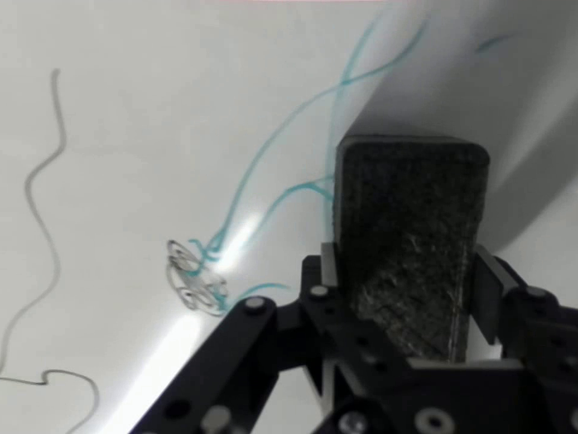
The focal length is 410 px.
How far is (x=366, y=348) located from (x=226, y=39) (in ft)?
0.368

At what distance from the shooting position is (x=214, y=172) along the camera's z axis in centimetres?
15.7

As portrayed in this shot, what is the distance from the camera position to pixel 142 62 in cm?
15.0

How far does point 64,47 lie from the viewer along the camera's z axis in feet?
0.495

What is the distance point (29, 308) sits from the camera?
0.585ft

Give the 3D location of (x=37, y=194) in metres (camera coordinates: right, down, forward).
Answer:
(-0.096, -0.009, 0.166)

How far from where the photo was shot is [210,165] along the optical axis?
0.156 m

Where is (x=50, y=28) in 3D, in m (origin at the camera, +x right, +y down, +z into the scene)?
(-0.082, -0.065, 0.150)

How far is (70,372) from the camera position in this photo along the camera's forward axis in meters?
0.184

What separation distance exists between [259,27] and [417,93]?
0.194ft

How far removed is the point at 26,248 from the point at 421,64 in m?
0.167

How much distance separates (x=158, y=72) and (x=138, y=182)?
0.136 feet

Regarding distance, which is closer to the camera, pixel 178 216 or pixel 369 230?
pixel 369 230

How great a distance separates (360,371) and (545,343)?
0.043m

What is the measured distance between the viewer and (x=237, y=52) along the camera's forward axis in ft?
0.477

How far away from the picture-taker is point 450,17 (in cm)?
13.5

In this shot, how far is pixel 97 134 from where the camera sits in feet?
0.518

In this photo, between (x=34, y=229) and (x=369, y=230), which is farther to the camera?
(x=34, y=229)

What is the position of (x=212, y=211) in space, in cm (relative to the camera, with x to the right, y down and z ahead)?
(-2.9, -0.2, 16.1)

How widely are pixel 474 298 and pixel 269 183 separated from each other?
0.280 ft
